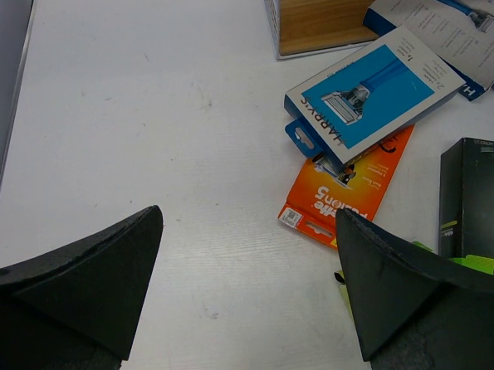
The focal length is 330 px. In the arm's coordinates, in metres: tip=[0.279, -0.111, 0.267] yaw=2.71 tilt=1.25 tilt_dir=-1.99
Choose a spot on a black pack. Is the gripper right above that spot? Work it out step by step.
Black pack: at (483, 201)
Going straight down, the gripper lands at: (265, 266)
Error right in the image ≈ 0.232 m
Error up in the image ≈ 0.064 m
Image right, in the arm's axes = (cos(yaw), sin(yaw)) = (cos(2.71), sin(2.71)) = (-0.908, 0.418)
Image up, in the arm's axes = (-sin(yaw), cos(yaw)) = (-0.418, -0.908)
Move = error right × image right + error up × image up = 0.232 × (-0.908, 0.418) + 0.064 × (-0.418, -0.908) = (-0.237, 0.039) m
Target = tip + move = (0.279, -0.111) + (-0.237, 0.039) = (0.042, -0.072) m
Distance to move = √((-0.237)² + 0.039²) = 0.240 m
Lined up (within 0.02 m)? 0.240 ≥ 0.02, so no
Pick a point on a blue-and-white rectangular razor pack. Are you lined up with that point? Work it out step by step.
Blue-and-white rectangular razor pack: at (374, 97)
Going straight down, the gripper lands at: (265, 266)
Error right in the image ≈ 0.129 m
Error up in the image ≈ 0.190 m
Image right, in the arm's axes = (cos(yaw), sin(yaw)) = (cos(2.71), sin(2.71)) = (-0.908, 0.418)
Image up, in the arm's axes = (-sin(yaw), cos(yaw)) = (-0.418, -0.908)
Move = error right × image right + error up × image up = 0.129 × (-0.908, 0.418) + 0.190 × (-0.418, -0.908) = (-0.197, -0.119) m
Target = tip + move = (0.279, -0.111) + (-0.197, -0.119) = (0.082, -0.230) m
Distance to move = √((-0.197)² + (-0.119)²) = 0.230 m
Lined up (within 0.02 m)? 0.230 ≥ 0.02, so no
